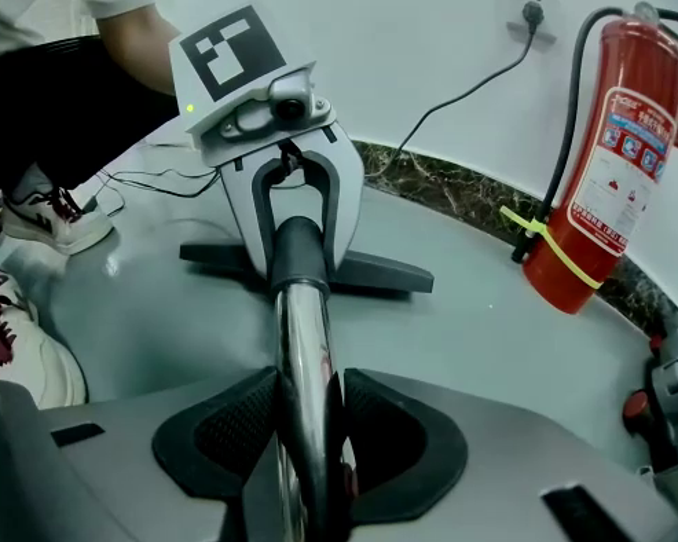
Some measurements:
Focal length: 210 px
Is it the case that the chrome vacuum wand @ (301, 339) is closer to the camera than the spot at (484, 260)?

yes

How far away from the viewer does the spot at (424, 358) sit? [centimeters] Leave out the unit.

18.6

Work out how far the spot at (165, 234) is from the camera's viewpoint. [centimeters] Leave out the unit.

27.7

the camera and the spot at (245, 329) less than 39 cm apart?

yes

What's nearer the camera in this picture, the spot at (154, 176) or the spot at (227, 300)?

spot at (227, 300)

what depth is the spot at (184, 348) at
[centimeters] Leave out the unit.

15.8

